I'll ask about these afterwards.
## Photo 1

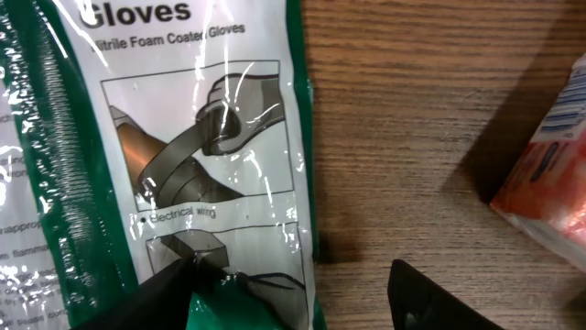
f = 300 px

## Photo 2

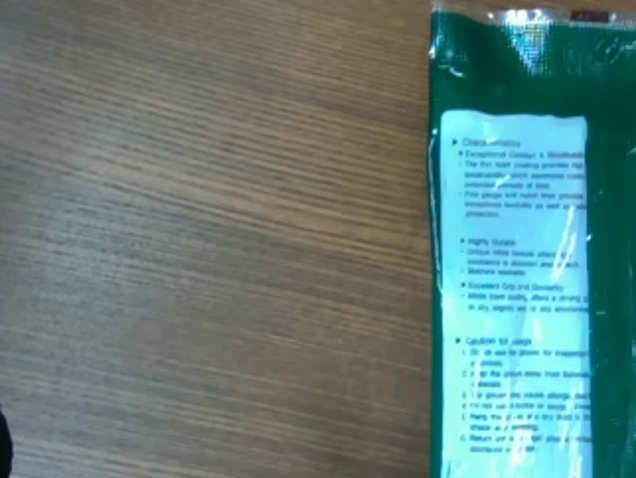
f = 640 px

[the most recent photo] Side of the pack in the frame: right.
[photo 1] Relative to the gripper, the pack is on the left.
